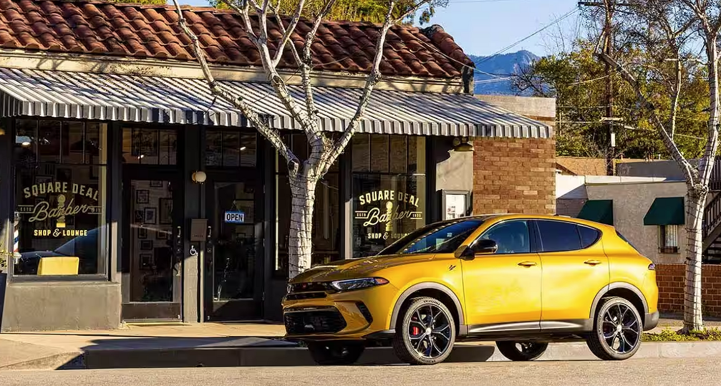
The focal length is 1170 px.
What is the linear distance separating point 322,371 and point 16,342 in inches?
177

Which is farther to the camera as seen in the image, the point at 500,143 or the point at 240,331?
the point at 500,143

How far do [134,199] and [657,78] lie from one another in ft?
32.6

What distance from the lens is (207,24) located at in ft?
63.1

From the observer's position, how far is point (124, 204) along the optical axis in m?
17.7

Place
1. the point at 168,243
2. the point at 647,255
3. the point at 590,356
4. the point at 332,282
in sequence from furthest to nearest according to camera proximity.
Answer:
1. the point at 647,255
2. the point at 168,243
3. the point at 590,356
4. the point at 332,282

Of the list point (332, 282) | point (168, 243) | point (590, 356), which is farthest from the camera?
point (168, 243)

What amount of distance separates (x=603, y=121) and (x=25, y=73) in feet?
111

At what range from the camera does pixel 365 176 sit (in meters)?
19.1

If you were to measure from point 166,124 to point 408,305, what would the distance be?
261 inches

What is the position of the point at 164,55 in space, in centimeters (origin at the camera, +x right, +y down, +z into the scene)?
(-300, -211, 1793)

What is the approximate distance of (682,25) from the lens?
718 inches

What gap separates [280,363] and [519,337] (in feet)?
9.46

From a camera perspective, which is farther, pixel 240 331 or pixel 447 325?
pixel 240 331

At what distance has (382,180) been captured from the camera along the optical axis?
63.0 feet

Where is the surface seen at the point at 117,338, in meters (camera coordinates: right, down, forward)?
(-3.17, 1.91, 15.22)

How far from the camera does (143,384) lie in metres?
10.7

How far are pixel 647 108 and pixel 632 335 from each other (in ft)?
14.7

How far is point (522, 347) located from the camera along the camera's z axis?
1497cm

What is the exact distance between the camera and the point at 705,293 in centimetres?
2413

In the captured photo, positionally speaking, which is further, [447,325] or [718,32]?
[718,32]

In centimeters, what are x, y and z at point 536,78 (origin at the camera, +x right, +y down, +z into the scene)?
(839, -543, 5556)

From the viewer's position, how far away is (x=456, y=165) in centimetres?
1964
